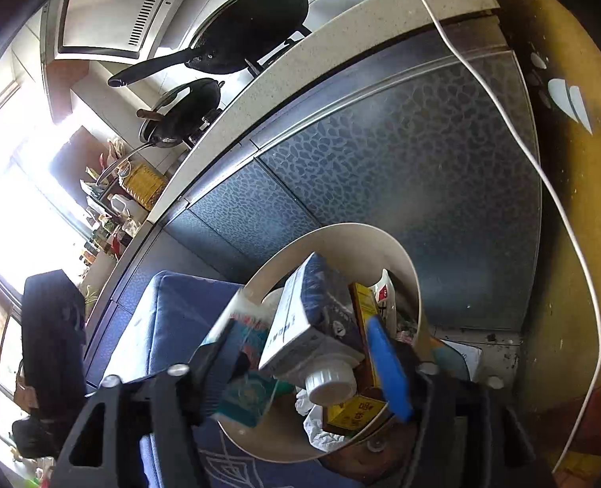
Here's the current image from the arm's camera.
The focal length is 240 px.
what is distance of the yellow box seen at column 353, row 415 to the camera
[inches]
4.0 in.

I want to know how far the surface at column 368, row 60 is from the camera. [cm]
18.4 cm.

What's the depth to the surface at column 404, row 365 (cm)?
7.4 cm.

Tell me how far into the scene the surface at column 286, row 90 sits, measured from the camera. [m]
0.239 m.

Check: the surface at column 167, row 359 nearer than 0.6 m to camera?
Yep.

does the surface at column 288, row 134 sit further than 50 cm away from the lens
Nope.

